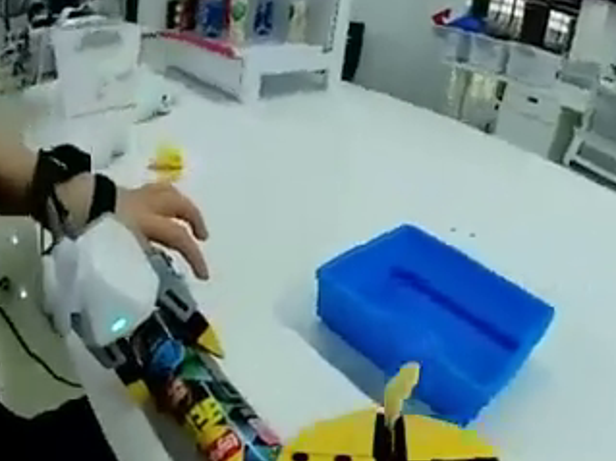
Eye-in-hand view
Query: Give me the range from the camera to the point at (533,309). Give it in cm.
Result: Roughly 41.0 cm
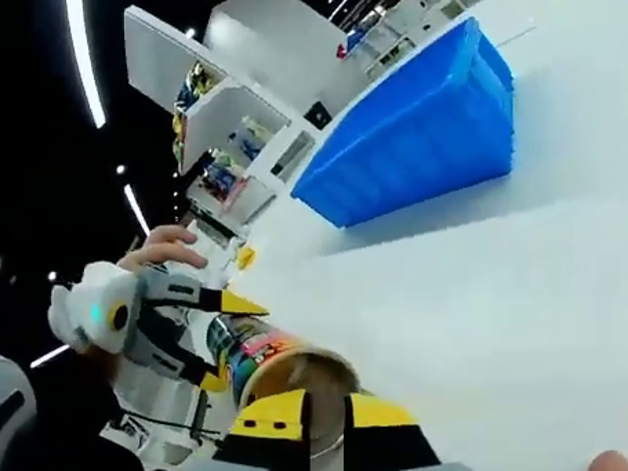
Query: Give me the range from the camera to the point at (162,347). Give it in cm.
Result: Roughly 24.4 cm
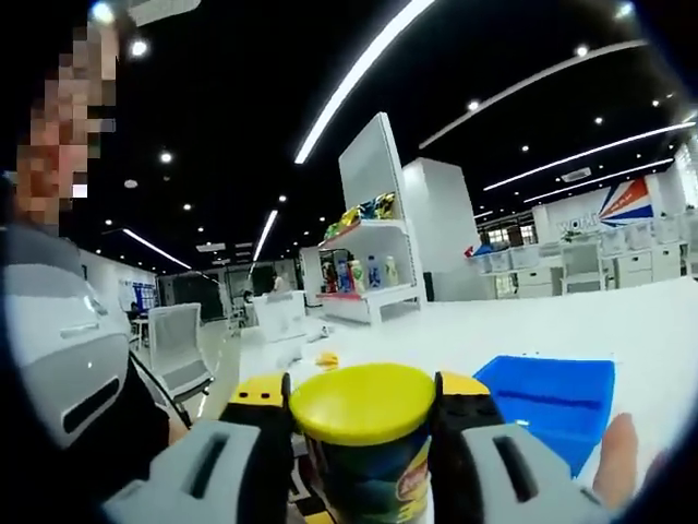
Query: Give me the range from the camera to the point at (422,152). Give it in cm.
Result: Roughly 332.1 cm
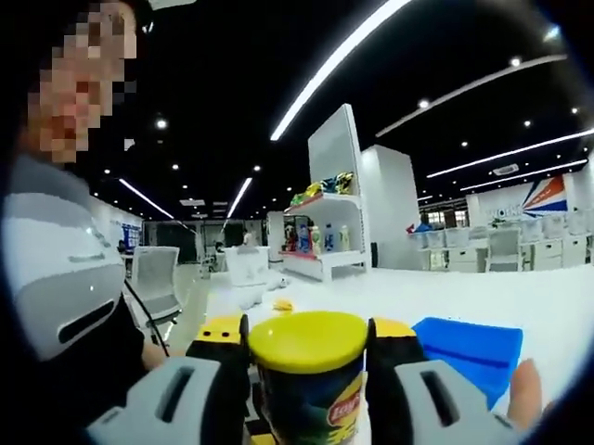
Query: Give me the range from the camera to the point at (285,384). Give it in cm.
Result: Roughly 6.4 cm
